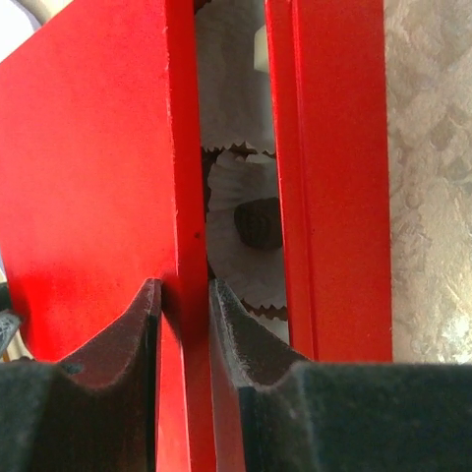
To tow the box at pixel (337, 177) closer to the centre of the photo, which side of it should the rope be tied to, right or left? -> left
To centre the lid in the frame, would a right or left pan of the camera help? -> left
